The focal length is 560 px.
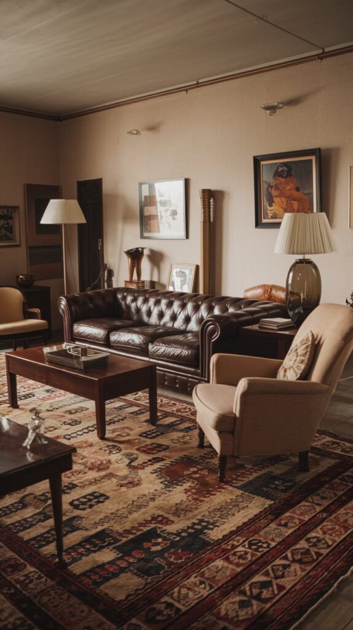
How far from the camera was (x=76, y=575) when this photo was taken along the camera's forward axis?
7.88ft

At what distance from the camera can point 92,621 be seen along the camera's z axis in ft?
6.94

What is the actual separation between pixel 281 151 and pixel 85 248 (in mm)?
3548

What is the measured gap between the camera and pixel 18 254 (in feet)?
26.5

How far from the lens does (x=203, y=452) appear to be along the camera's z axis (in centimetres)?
373

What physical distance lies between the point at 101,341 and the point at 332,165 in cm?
292

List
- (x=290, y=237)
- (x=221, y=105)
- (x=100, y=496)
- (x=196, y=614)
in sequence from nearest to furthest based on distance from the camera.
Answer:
(x=196, y=614)
(x=100, y=496)
(x=290, y=237)
(x=221, y=105)

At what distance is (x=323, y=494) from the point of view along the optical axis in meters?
3.12

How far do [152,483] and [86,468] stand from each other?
1.55 ft

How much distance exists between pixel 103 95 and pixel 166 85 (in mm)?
939

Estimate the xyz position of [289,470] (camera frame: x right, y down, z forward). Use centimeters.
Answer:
(69, 95, 343)

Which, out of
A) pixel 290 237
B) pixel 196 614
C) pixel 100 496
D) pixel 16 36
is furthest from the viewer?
pixel 16 36

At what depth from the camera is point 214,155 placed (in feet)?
21.7

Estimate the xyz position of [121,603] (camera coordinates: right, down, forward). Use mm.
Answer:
(-217, 1136, 2227)

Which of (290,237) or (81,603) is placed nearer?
(81,603)

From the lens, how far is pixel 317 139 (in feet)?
18.6

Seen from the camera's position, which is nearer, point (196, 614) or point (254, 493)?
point (196, 614)

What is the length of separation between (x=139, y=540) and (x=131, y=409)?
2.03 meters

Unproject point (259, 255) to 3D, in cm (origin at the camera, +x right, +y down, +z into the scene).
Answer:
(93, -66, 630)

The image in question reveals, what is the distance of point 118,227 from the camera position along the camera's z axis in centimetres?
791

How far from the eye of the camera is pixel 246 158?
20.6 ft

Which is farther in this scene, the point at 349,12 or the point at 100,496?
the point at 349,12

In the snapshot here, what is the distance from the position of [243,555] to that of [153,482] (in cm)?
87
